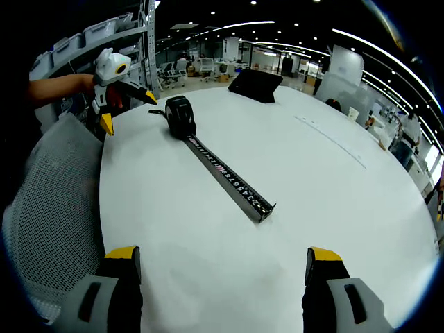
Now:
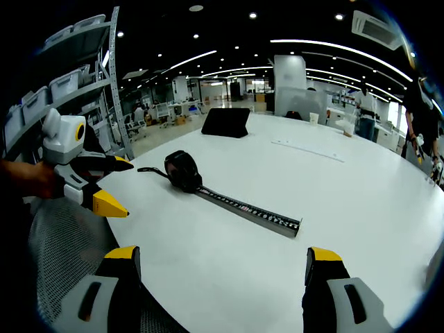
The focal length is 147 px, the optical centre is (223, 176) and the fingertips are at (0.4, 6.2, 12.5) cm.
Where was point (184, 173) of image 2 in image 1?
[176, 118]
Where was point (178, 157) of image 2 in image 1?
[175, 101]
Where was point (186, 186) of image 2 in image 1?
[176, 132]
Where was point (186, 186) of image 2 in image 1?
[175, 131]
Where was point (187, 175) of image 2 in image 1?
[179, 120]
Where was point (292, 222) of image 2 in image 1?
[262, 203]
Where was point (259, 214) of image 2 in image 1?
[231, 179]
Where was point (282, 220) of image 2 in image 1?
[253, 196]
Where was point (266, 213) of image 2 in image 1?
[239, 181]
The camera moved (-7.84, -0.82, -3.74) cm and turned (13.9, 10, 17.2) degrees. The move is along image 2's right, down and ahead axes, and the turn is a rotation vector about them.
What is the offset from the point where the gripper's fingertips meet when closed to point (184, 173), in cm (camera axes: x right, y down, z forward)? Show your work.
Match in image 1: (176, 118)
Lens distortion: too large to triangulate
Depth ≈ 30.6 cm
Right of the camera ≈ -8.5 cm
Down from the camera ≈ -0.6 cm
Offset = (right, down, depth) - fingertips = (-8.5, -0.6, 30.6) - (0.4, 6.2, 12.5) = (-8.9, -6.8, 18.1) cm
Would closing now pinch that exact spot? no
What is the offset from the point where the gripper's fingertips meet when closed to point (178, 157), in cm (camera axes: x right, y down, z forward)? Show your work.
Match in image 1: (175, 101)
Lens distortion: too large to triangulate
Depth ≈ 29.9 cm
Right of the camera ≈ -9.6 cm
Down from the camera ≈ -4.1 cm
Offset = (right, down, depth) - fingertips = (-9.6, -4.1, 29.9) - (0.4, 6.2, 12.5) = (-10.0, -10.3, 17.4) cm
Would closing now pinch that exact spot? no
